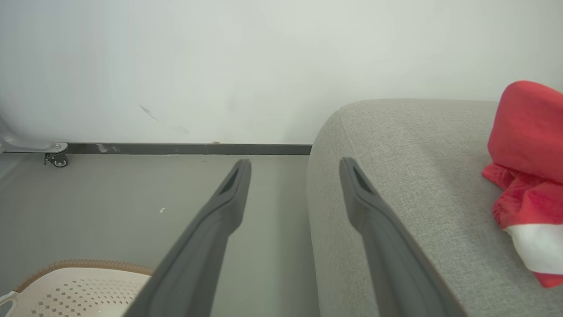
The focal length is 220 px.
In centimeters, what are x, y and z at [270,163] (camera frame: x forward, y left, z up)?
(80.2, 3.6, -1.7)

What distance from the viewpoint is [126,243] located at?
1.758 ft

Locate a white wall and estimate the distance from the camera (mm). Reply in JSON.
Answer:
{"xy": [218, 63], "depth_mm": 612}

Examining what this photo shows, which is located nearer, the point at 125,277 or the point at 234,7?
the point at 125,277

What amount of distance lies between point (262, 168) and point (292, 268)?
36.3 cm

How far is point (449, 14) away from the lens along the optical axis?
53.1 cm

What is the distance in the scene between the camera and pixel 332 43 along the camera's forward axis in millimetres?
580

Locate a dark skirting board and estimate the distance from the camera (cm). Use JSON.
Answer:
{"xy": [188, 149], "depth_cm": 79.5}

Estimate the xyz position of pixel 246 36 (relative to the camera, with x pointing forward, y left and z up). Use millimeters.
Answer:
(571, 85, 306)

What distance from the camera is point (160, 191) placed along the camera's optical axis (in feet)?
2.21

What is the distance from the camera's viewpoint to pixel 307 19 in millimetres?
548

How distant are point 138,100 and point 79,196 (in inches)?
13.41

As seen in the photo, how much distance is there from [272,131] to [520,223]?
2.141ft

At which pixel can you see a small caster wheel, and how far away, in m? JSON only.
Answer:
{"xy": [59, 161], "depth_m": 0.720}

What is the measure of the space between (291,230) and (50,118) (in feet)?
2.81

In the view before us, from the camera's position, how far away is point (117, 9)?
530mm

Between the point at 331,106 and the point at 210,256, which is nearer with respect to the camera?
the point at 210,256

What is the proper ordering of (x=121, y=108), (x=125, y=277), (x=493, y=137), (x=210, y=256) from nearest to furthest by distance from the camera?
(x=210, y=256), (x=493, y=137), (x=125, y=277), (x=121, y=108)

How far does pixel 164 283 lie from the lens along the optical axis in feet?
0.18

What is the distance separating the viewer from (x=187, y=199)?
2.160 ft
